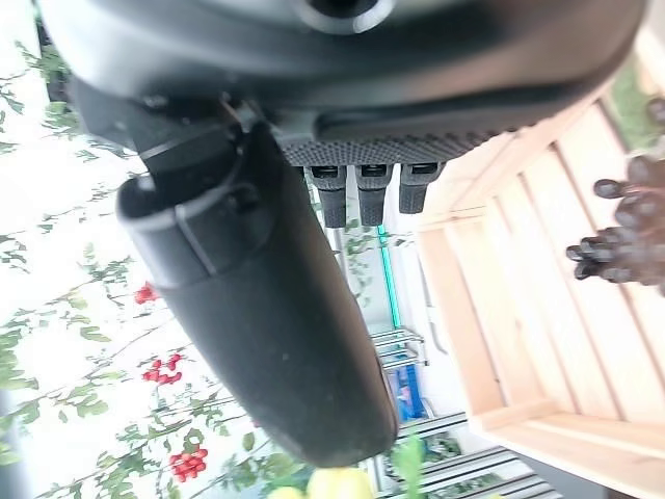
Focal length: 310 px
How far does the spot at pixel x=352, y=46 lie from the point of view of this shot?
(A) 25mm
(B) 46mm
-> B
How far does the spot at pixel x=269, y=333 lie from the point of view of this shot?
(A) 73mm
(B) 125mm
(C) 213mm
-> A
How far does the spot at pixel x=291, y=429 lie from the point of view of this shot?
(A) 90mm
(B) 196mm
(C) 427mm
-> A
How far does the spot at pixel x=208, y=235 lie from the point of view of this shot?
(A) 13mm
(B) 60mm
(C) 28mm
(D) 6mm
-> B
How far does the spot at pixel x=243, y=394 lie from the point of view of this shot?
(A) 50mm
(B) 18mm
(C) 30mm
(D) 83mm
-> D
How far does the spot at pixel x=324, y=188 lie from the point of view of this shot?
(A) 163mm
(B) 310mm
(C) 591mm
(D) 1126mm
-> A
